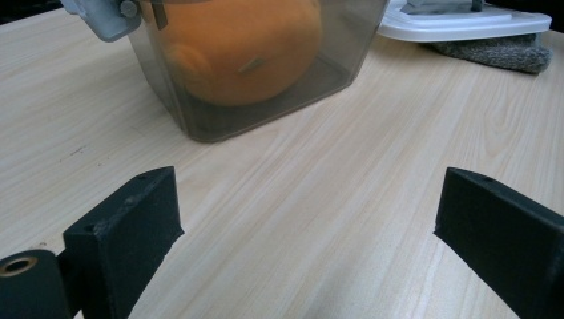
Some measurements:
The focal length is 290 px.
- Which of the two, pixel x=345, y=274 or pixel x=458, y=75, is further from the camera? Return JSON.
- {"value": "pixel x=458, y=75"}
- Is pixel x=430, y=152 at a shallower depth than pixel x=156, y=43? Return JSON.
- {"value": false}
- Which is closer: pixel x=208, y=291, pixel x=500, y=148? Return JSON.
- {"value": "pixel x=208, y=291"}
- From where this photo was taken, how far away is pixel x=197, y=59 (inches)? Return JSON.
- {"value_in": 7.1}
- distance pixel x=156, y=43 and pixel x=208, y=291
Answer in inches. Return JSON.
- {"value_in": 5.9}
